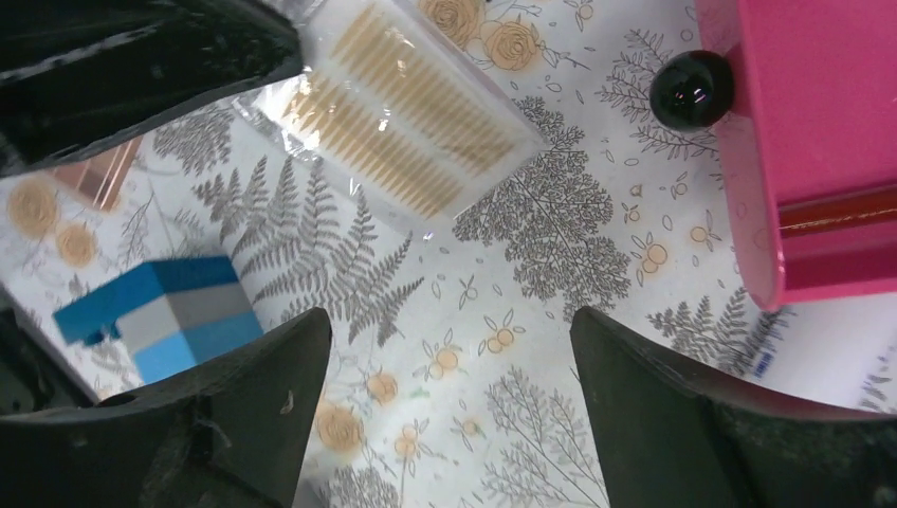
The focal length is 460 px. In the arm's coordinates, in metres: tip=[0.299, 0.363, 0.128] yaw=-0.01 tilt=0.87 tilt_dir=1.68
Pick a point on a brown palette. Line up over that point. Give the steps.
Brown palette: at (91, 177)
Spot straight below the gripper: (481, 288)
Error right in the image ≈ -0.251 m
Error up in the image ≈ 0.071 m
Image right, in the arm's axes = (cos(yaw), sin(yaw)) = (cos(-0.01), sin(-0.01)) = (1.000, -0.010)
Image up, in the arm's axes = (-sin(yaw), cos(yaw)) = (0.010, 1.000)
Move = error right × image right + error up × image up = -0.251 × (1.000, -0.010) + 0.071 × (0.010, 1.000) = (-0.250, 0.074) m
Target = tip + move = (0.299, 0.363) + (-0.250, 0.074) = (0.049, 0.437) m
Distance to move = √((-0.250)² + 0.074²) = 0.261 m
Lined up to begin with (within 0.02 m)? 0.261 ≥ 0.02, so no
